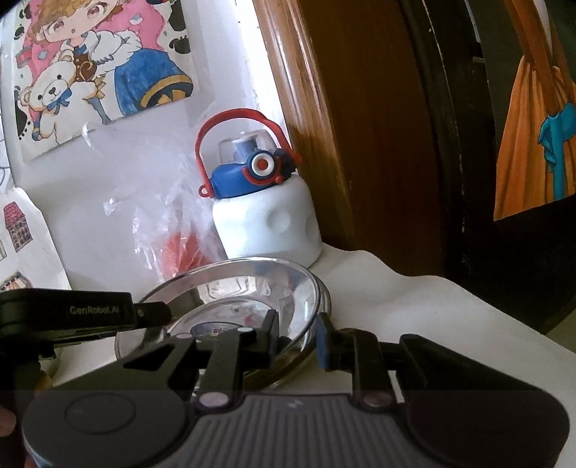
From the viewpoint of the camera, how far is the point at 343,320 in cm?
21.1

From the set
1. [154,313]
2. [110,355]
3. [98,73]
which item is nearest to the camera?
[154,313]

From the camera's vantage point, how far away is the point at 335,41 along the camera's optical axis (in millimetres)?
268

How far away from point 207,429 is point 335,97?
0.316 meters

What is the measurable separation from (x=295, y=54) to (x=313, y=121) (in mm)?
85

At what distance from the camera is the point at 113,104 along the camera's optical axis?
28.1 centimetres

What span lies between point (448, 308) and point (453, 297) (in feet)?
0.048

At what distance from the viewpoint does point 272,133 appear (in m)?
0.336

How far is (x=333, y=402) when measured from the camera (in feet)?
0.172

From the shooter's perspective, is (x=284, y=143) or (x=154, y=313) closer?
(x=154, y=313)

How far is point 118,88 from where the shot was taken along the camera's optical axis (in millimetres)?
279

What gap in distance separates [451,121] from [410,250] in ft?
0.737

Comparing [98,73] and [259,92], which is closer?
[98,73]

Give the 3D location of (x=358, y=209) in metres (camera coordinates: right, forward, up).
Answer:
(0.085, 0.331, 0.030)

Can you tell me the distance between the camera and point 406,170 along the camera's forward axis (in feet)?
1.185

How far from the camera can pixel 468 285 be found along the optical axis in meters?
0.483

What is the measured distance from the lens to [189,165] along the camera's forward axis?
1.098ft

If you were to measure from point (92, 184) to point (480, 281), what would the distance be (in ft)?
2.341

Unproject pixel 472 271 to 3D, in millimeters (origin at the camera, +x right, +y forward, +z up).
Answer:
(376, 474, -72)

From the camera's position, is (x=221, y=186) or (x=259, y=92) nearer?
(x=221, y=186)

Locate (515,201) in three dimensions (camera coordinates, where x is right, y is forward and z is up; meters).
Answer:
(0.480, 0.444, 0.078)

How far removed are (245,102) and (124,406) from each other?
0.405 m

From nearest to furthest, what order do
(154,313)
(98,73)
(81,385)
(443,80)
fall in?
(81,385) → (154,313) → (98,73) → (443,80)
